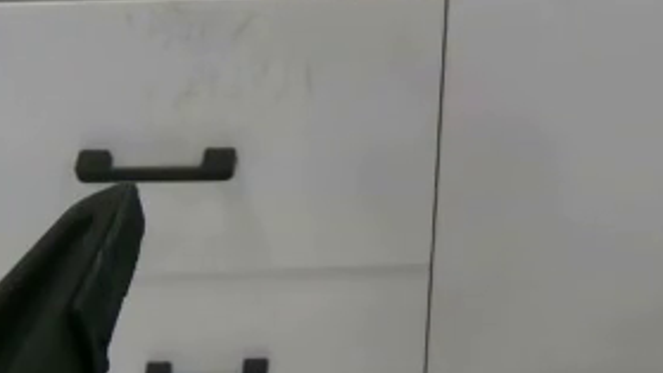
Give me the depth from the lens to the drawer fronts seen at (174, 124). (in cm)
The camera is 51.8 cm from the drawer fronts seen at (174, 124).
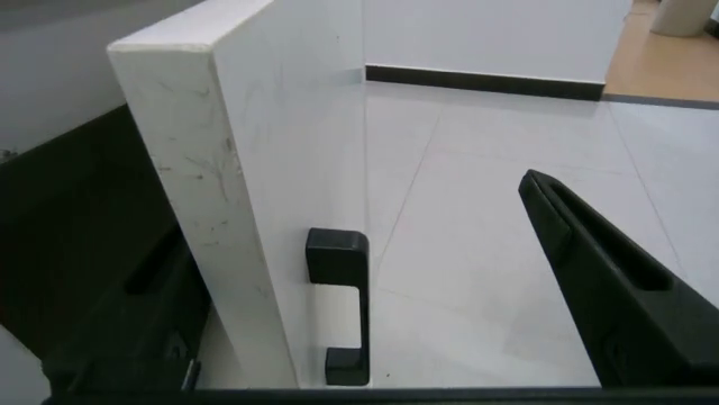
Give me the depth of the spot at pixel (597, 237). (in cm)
The camera is 9.8 cm from the spot at pixel (597, 237).
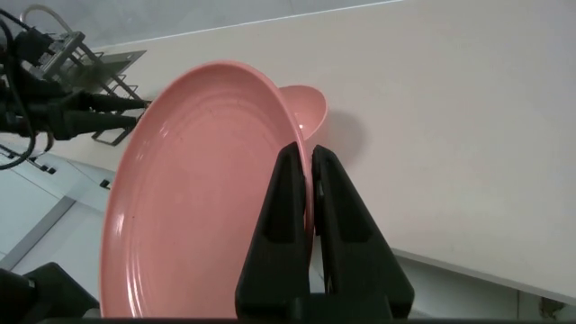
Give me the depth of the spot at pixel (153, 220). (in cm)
The camera is 18.7 cm from the spot at pixel (153, 220).
